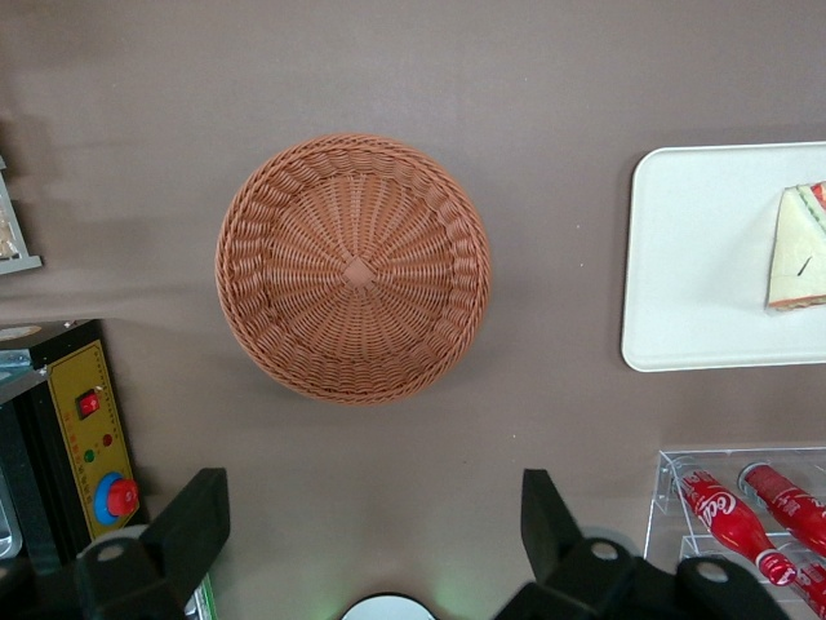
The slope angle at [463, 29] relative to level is 0 deg.
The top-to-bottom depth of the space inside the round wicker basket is 2.0 inches.
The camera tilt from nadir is 14 deg.
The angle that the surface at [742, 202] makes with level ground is 0 deg.
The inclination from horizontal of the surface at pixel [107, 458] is 90 deg.
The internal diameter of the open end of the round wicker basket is 10.7 inches.
